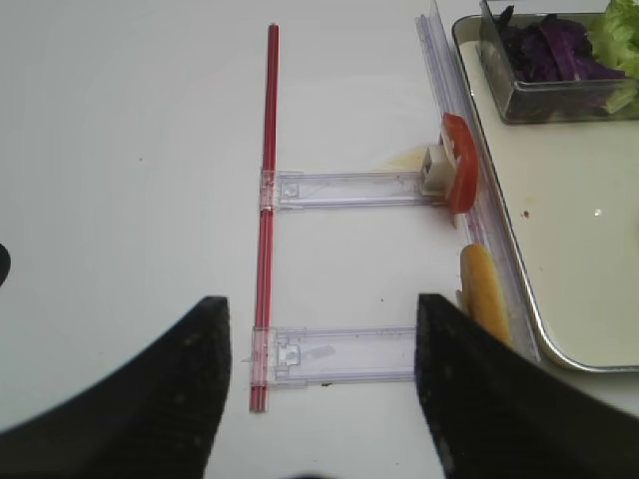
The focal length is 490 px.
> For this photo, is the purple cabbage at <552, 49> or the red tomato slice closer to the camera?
The red tomato slice.
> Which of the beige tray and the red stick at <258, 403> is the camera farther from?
The beige tray.
